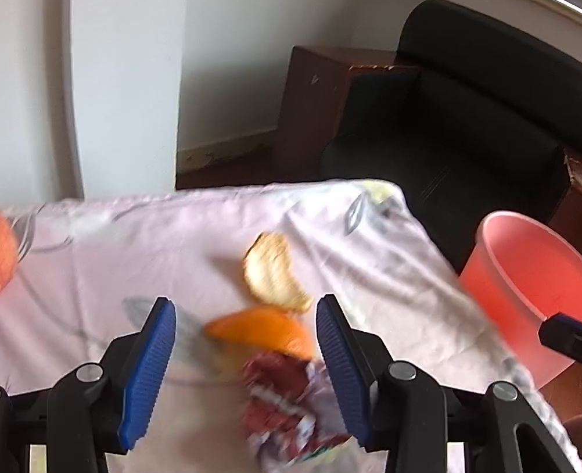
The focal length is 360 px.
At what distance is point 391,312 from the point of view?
0.980 feet

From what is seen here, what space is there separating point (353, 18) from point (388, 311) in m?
1.55

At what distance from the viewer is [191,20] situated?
91.2cm

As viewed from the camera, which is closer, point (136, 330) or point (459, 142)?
point (136, 330)

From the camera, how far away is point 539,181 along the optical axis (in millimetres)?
892

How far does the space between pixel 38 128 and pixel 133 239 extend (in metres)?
0.65

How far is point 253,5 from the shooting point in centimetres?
102.7

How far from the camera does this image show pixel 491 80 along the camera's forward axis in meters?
0.96

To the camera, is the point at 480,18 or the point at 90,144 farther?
the point at 480,18

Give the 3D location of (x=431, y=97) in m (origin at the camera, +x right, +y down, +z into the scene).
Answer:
(0.473, -0.443, 1.053)

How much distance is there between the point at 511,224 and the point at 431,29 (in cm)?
94.1

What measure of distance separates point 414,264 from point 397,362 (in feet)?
0.91

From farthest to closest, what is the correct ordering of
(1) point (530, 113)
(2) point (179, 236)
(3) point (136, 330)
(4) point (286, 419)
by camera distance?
(1) point (530, 113) → (2) point (179, 236) → (3) point (136, 330) → (4) point (286, 419)

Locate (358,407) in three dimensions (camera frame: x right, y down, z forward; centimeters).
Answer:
(1.6, 3.9, 7.6)

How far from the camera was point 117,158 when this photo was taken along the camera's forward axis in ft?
2.54

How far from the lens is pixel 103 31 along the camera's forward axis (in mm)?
560

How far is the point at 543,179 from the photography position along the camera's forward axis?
0.88 m

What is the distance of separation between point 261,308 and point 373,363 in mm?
173

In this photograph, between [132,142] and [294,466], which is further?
[132,142]

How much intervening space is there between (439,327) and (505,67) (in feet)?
3.46

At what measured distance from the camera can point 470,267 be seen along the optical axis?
37.5cm

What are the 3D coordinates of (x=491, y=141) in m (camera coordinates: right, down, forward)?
(0.639, -0.283, 0.971)

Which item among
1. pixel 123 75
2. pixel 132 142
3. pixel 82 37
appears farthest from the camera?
pixel 132 142
